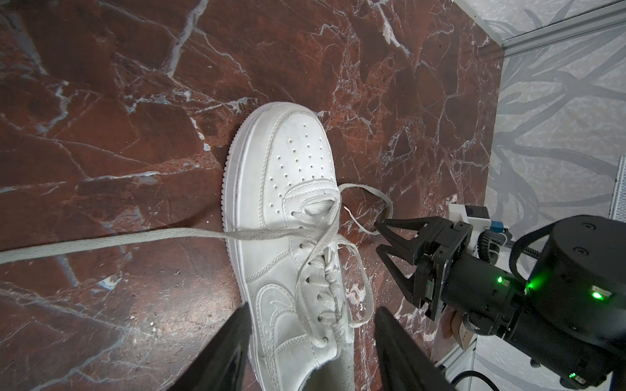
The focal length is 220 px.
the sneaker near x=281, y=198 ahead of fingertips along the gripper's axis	95 mm
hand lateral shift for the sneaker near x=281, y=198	left by 22 mm
